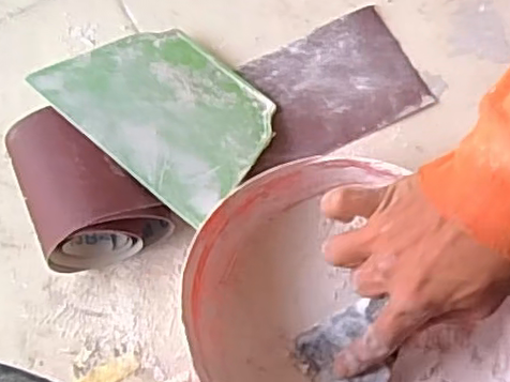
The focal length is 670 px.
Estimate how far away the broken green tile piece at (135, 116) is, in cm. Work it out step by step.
Edge pixels: (30, 73), (202, 223)
Physical size: about 17.3 cm
Size in pixels = sqrt((202 - 30)^2 + (223 - 73)^2) = 228 px
Distance = focal length * physical size / size in pixels = 670 * 17.3 / 228 = 50.8 cm
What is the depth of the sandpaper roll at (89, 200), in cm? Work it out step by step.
Edge pixels: (50, 106), (107, 266)
Physical size: about 12.3 cm
Size in pixels = sqrt((107 - 50)^2 + (266 - 106)^2) = 170 px
Distance = focal length * physical size / size in pixels = 670 * 12.3 / 170 = 48.5 cm
